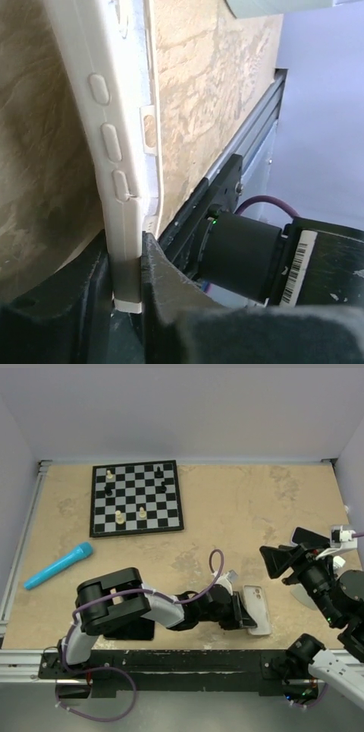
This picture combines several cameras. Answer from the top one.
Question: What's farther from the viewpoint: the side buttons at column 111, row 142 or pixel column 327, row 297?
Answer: I think pixel column 327, row 297.

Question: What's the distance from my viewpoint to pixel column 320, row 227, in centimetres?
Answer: Roughly 24.1 centimetres from the viewpoint.

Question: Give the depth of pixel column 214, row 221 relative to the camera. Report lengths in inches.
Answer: I'd estimate 11.0 inches.

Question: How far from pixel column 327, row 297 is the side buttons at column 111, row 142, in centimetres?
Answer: Approximately 19.6 centimetres.

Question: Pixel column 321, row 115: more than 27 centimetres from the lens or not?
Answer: Yes

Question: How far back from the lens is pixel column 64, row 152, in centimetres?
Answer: Roughly 12.0 centimetres.

